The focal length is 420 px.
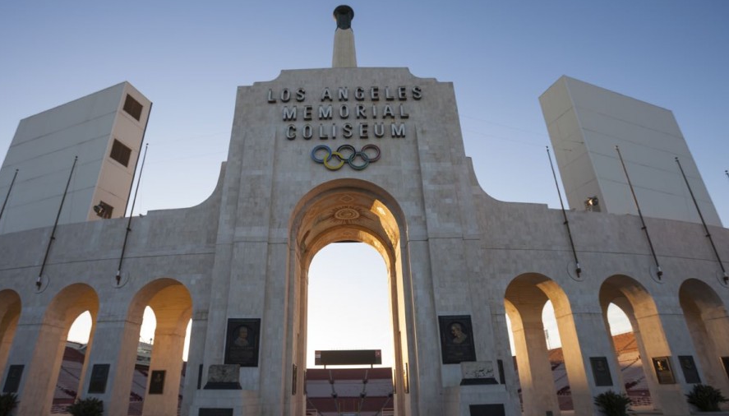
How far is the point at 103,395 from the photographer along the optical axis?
20670 mm

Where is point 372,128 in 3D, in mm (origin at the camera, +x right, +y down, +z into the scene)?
(471, -4861, 25644)

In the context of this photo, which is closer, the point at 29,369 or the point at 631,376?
the point at 29,369

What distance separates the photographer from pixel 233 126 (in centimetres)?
2569

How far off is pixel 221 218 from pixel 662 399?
26076mm

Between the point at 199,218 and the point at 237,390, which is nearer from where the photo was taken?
the point at 237,390

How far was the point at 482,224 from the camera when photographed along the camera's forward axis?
81.5 feet

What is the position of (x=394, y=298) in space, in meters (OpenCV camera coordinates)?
(1.95, 5.87, 27.41)

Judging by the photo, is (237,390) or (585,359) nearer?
(237,390)

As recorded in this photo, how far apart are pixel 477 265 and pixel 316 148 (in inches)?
444

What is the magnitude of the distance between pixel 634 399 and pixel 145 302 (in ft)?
137

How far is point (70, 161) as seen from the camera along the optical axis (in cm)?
3231

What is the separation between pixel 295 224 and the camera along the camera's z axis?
2385cm

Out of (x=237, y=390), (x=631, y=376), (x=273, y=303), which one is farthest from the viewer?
(x=631, y=376)

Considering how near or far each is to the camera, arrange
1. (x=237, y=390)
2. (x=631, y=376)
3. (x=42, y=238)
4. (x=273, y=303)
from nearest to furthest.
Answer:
(x=237, y=390), (x=273, y=303), (x=42, y=238), (x=631, y=376)

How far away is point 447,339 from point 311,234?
12246 mm

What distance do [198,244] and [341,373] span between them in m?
44.4

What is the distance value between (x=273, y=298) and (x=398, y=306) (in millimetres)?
8315

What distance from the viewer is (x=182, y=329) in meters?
29.5

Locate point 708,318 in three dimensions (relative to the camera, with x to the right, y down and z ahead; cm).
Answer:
(2151, 692, 2709)

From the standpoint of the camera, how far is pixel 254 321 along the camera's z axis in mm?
20206

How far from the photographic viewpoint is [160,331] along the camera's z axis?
29.0 meters

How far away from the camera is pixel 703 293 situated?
26869mm
